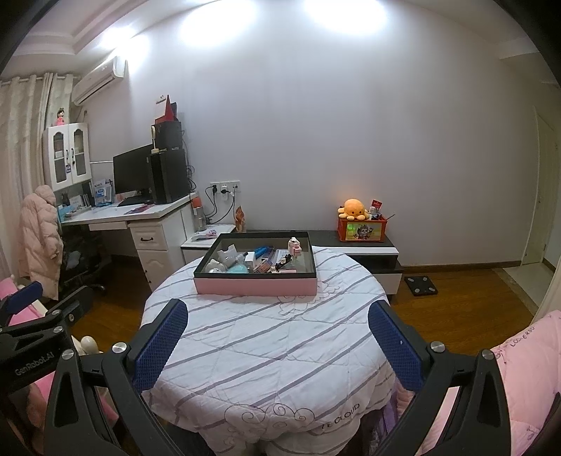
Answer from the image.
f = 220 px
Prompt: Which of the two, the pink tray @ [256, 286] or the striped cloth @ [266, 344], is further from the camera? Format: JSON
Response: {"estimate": "pink tray"}

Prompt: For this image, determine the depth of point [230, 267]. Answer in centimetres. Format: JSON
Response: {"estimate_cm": 54.5}

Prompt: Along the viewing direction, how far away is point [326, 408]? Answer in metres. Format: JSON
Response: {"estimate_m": 0.229}

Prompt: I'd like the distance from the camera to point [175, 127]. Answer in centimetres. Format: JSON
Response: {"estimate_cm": 128.2}

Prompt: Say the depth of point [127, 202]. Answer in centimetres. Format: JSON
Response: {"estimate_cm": 152.7}

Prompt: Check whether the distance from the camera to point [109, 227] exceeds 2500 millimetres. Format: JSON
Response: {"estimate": false}

